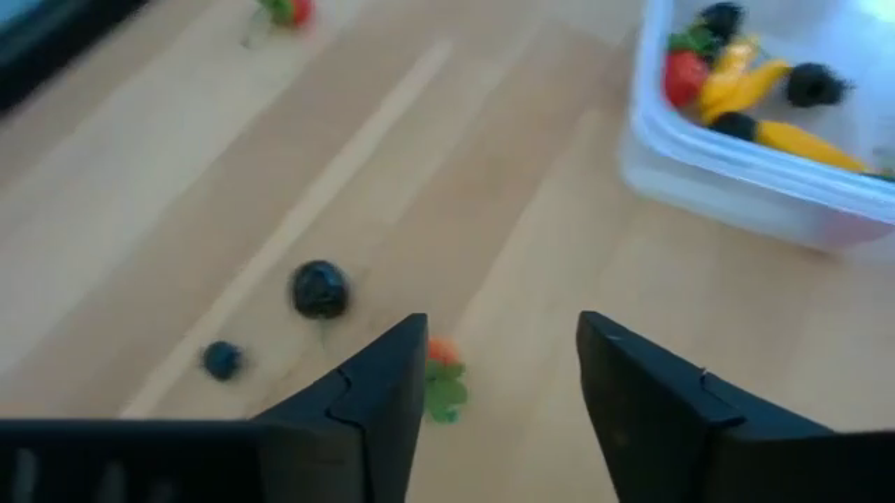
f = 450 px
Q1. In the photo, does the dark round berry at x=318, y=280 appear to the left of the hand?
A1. yes

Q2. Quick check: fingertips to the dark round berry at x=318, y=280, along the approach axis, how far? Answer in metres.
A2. 0.066

